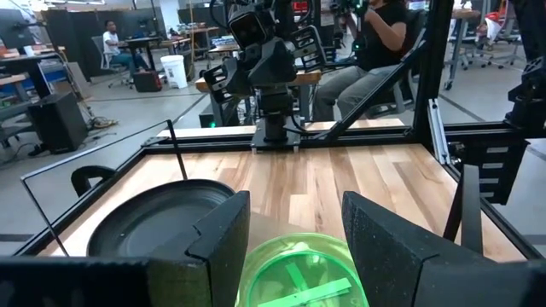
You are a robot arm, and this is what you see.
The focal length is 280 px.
Q: Need to know the nearer one: pixel [290, 281] or pixel [292, 211].
A: Pixel [290, 281]
Q: Compute the depth of pixel [301, 200] in camera coordinates. No need to be exact. Don't use digits.
A: Fifty-four centimetres
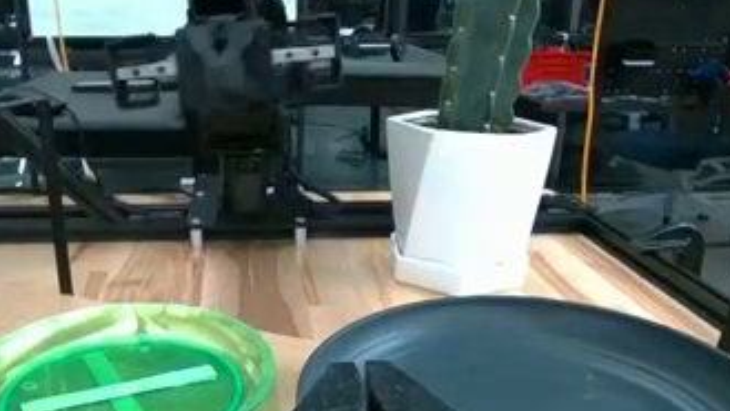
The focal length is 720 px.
Q: Need to know the nearer one: pixel [96, 3] or pixel [209, 363].
A: Pixel [209, 363]
Q: Compute the depth of pixel [36, 38] in camera coordinates. No need to be exact. Don't use digits.
A: Three hundred thirty-five centimetres
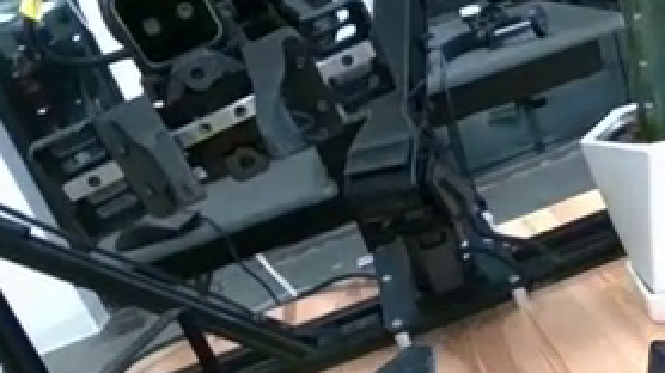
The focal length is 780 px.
Q: Need to know the nearer one: pixel [429, 182] or pixel [27, 92].
A: Pixel [429, 182]
Q: Compute the depth of pixel [214, 147] in camera coordinates. No need to be exact. Don't use digits.
A: Forty-three centimetres
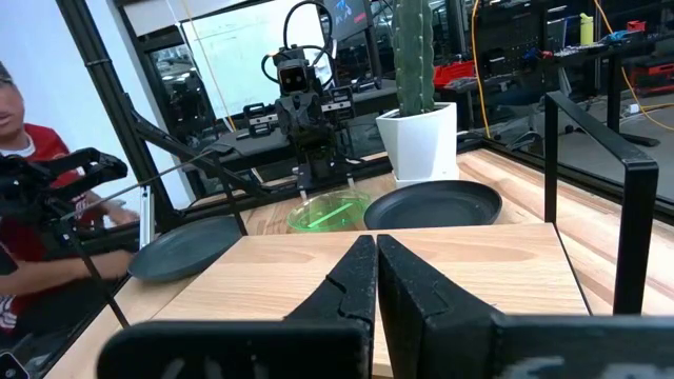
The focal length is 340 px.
Q: Need to know the nearer one: pixel [279, 173] or pixel [175, 22].
A: Pixel [279, 173]
Q: Compute the depth of pixel [175, 264] in camera coordinates. No need to be exact. Don't use digits.
A: Fifty-eight centimetres
